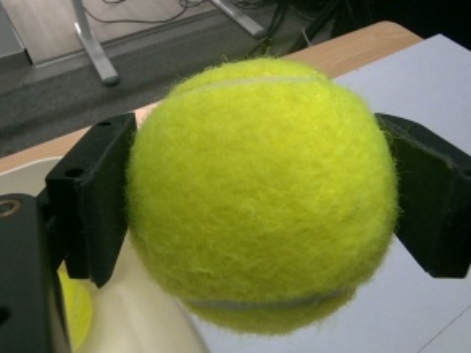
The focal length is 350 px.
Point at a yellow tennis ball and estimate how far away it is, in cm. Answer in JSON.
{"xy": [260, 194], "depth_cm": 7.4}
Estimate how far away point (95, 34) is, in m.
1.808
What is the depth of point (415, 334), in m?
0.285
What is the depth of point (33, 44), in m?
1.729
